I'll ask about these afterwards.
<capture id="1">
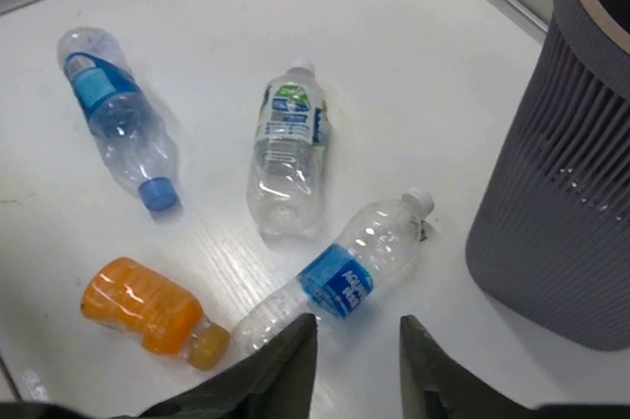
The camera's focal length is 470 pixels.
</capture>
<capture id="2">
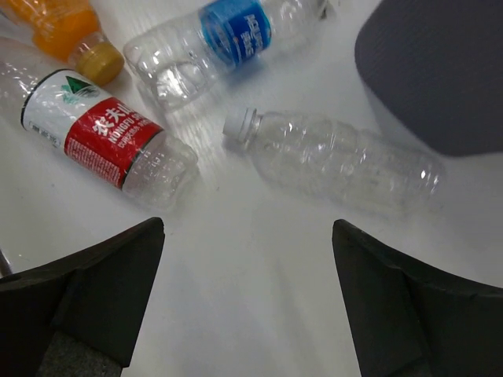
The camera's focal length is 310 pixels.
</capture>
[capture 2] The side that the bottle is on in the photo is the left.
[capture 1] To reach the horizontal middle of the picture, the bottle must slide right.
